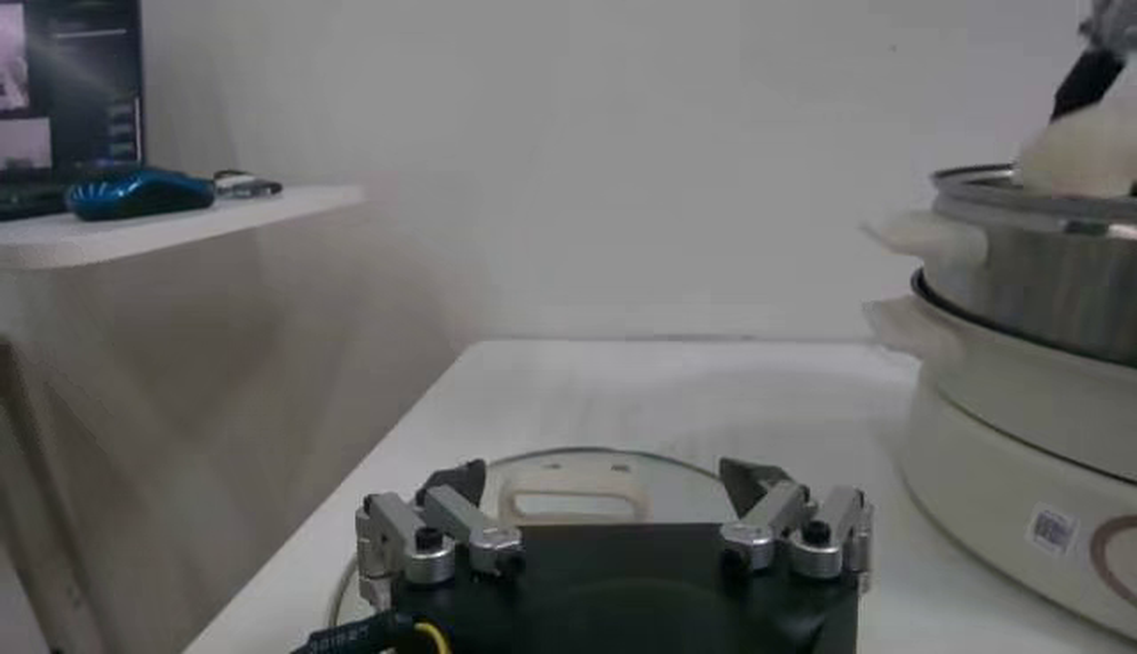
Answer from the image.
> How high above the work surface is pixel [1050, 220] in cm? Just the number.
20.8
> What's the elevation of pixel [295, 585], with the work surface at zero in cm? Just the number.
0.0
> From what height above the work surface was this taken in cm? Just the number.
25.9
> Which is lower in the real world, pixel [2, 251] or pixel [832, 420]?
pixel [832, 420]
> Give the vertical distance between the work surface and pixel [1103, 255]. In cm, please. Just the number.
19.6
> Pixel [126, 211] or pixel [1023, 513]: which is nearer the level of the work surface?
pixel [1023, 513]
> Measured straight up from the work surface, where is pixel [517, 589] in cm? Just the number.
16.4
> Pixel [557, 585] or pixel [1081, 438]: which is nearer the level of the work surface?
pixel [1081, 438]
